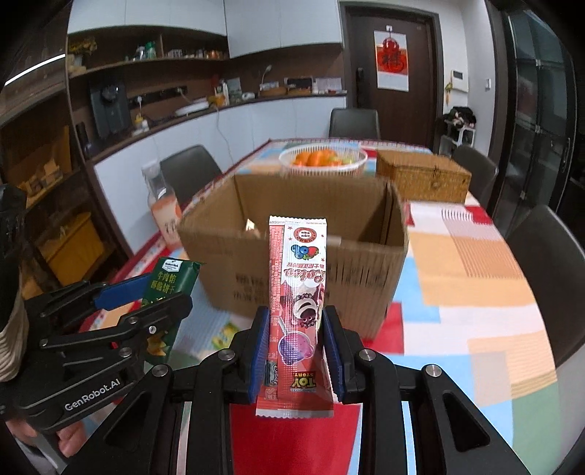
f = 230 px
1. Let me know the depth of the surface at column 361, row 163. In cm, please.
52.4 centimeters.
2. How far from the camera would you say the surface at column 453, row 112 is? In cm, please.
140.5 centimeters.
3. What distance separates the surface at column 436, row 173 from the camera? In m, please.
0.449 meters.
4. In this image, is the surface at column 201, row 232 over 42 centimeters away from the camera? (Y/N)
N.
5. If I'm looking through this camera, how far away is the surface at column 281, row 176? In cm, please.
29.8 centimeters.
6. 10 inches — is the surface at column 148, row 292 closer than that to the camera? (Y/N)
Y.
